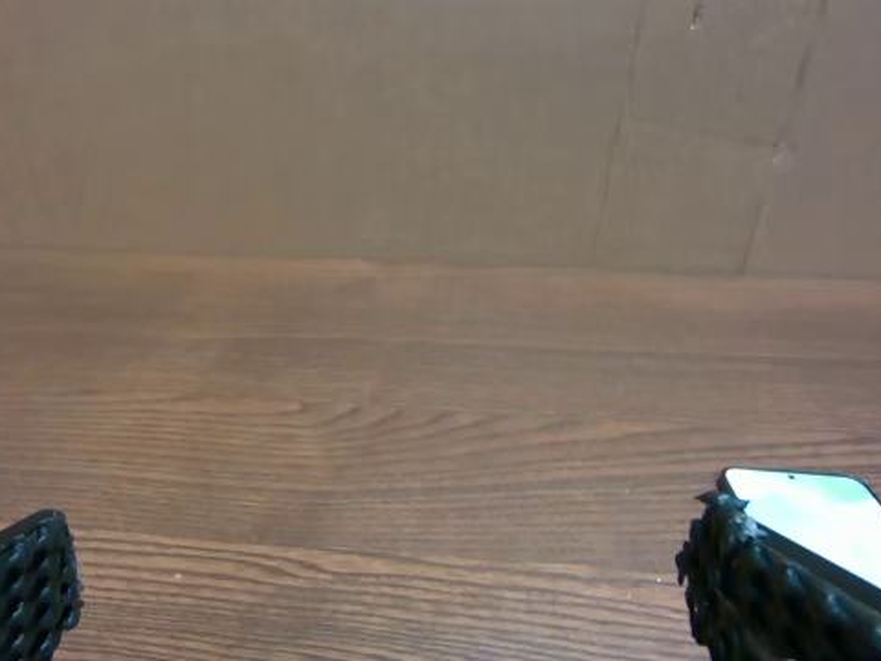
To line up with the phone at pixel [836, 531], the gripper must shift right.
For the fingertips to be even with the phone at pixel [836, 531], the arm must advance 0.15 meters.
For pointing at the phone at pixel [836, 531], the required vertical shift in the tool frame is down.
